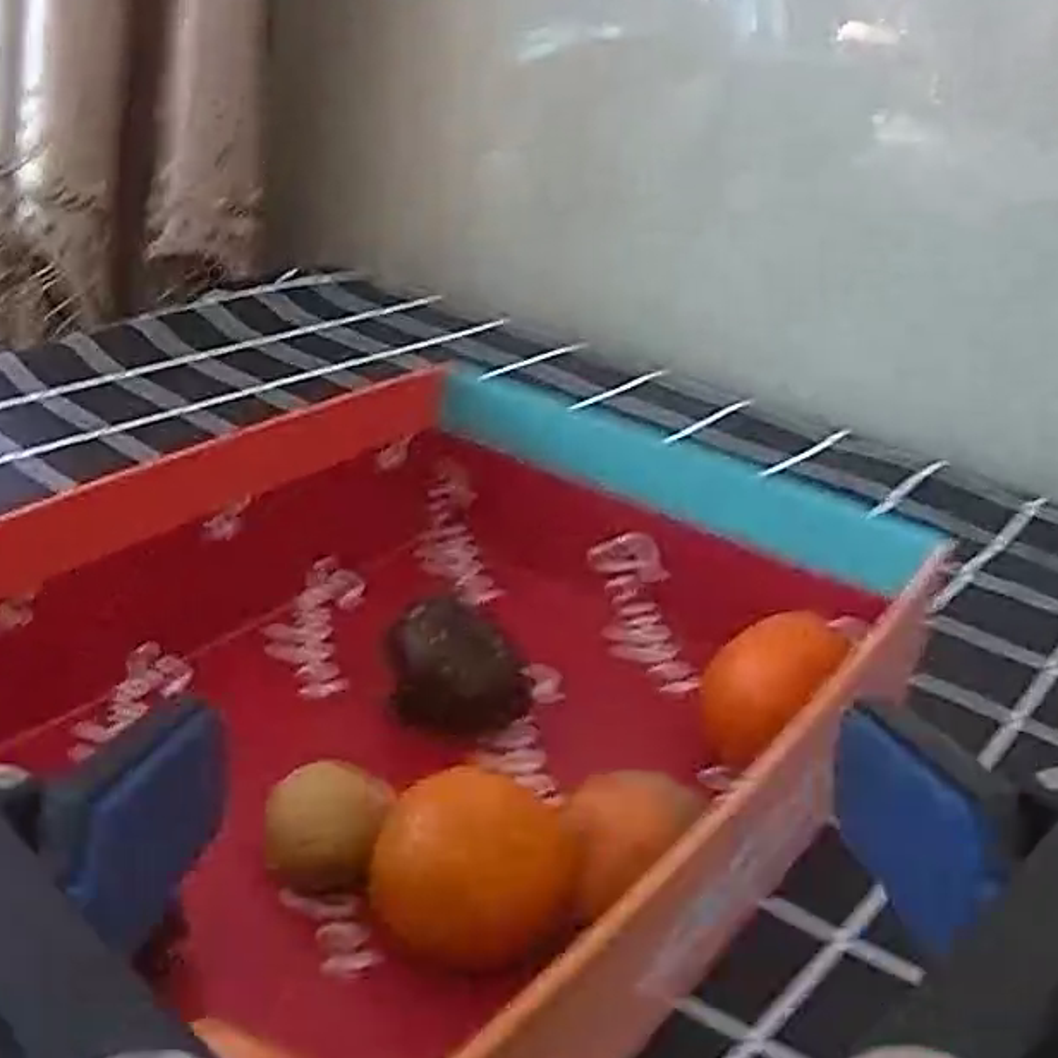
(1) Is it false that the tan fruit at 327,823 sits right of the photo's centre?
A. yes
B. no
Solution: A.
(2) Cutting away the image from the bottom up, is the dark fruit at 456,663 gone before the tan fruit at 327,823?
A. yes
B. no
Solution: B.
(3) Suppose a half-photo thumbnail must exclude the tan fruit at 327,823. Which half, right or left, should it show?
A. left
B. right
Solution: B.
